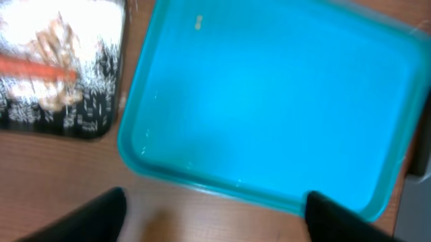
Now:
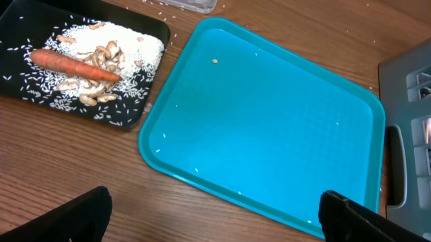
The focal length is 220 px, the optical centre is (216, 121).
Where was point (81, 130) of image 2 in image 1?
[54, 141]
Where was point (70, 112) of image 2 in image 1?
[35, 123]
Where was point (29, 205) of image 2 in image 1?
[25, 219]
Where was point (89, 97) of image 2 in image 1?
[50, 101]
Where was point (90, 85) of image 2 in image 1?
[47, 85]
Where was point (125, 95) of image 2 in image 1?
[92, 91]
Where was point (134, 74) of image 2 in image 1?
[96, 62]
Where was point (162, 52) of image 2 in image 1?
[126, 23]
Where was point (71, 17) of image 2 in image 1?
out of view
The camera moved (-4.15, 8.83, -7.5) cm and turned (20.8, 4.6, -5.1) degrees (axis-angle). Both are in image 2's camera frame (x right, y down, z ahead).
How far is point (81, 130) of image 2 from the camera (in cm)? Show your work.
In image 1: (54, 141)
Lens distortion: small
Corrected for the turn = (54, 141) rotated by (-20.8, -4.6, 5.1) degrees = (1, 214)
Shift in y = 214 - 130 = 84 px
Pixels from centre = 214 - 121 = 93 px
Depth = (focal length * move down - pixels from centre * move ahead) / shift = (220 * 8.83 - 93 * (-7.5)) / 84 = (1942.6 - (-697.5)) / 84 = 2640.1 / 84 = 31.4 cm
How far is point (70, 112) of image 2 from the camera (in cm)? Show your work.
In image 1: (35, 123)
Lens distortion: small
Corrected for the turn = (35, 123) rotated by (-20.8, -4.6, 5.1) degrees = (-13, 190)
Shift in x = -13 - 70 = -83 px
Pixels from centre = -13 - 216 = -229 px
Depth = (focal length * move right - pixels from centre * move ahead) / shift = (220 * (-4.15) - (-229) * (-7.5)) / (-83) = (-913 - 1717.5) / (-83) = -2630.5 / (-83) = 31.7 cm
